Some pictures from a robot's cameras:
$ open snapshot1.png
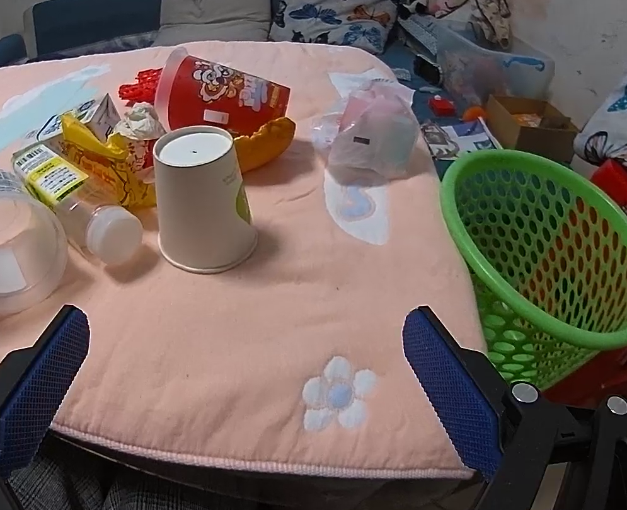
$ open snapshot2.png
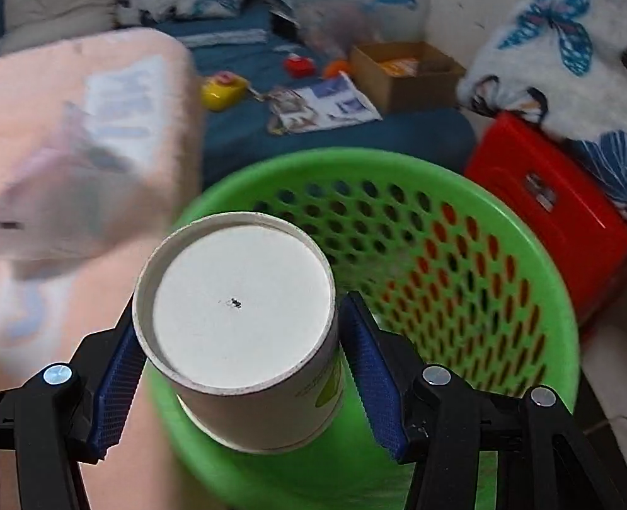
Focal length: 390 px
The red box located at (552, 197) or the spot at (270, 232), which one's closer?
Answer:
Should be the spot at (270, 232).
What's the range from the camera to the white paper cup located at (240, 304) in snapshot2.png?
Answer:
About 9.7 cm from the camera.
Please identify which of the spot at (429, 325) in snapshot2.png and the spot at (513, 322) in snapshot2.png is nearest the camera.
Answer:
Closer: the spot at (513, 322) in snapshot2.png
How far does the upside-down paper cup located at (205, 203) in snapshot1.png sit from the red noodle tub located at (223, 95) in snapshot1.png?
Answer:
It's about 13.3 cm.
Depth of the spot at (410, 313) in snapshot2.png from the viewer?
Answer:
That's 38.1 cm.
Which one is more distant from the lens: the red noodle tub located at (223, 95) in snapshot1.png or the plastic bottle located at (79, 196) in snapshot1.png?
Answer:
The red noodle tub is further.
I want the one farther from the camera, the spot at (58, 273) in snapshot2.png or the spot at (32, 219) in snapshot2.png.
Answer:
It would be the spot at (58, 273) in snapshot2.png.
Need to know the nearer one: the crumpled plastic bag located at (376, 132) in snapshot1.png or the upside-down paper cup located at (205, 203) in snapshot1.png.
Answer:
The closer one is the upside-down paper cup.
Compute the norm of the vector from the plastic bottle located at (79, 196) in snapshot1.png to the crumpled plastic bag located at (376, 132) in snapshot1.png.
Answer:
24.8 cm
